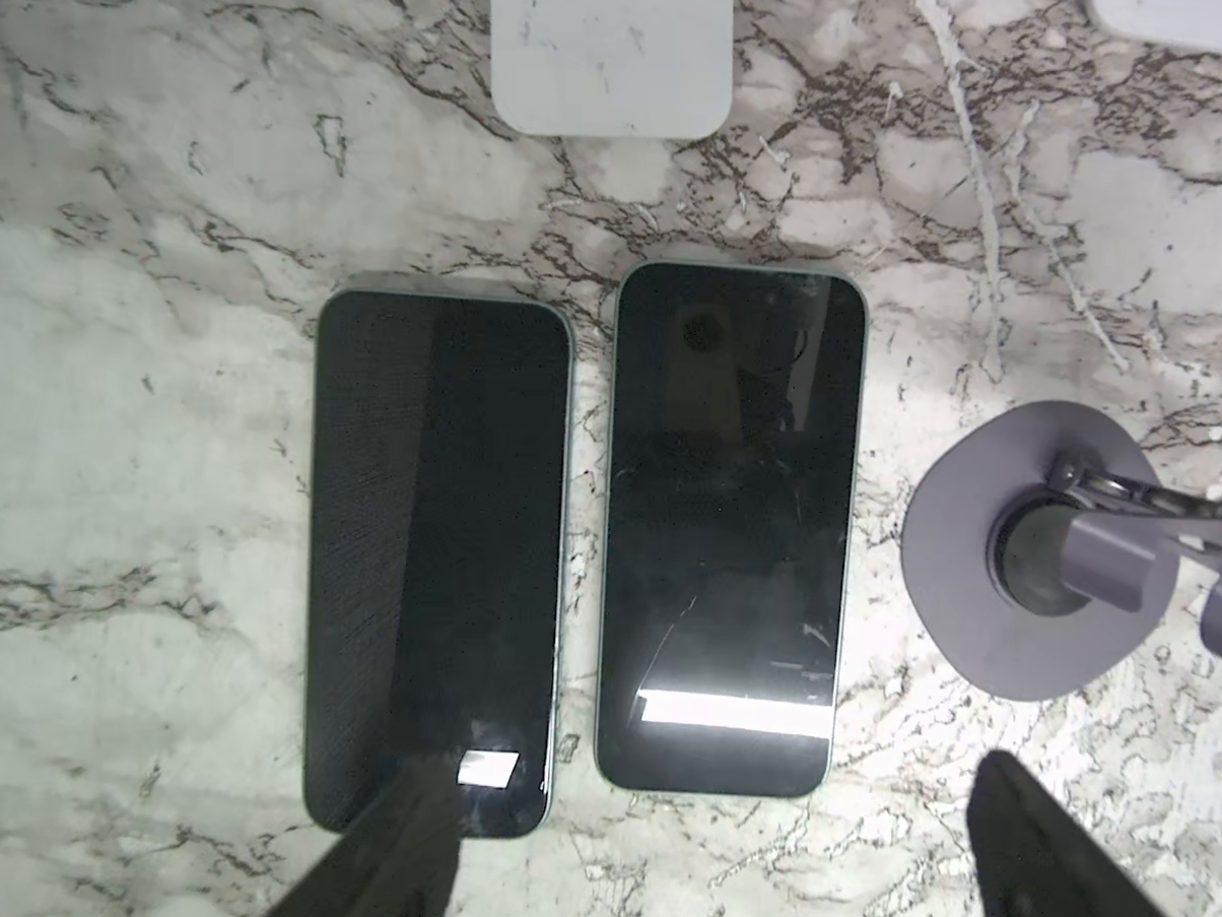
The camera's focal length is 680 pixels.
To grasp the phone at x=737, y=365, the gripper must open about 2.8 in.
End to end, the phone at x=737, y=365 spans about 5.8 in.
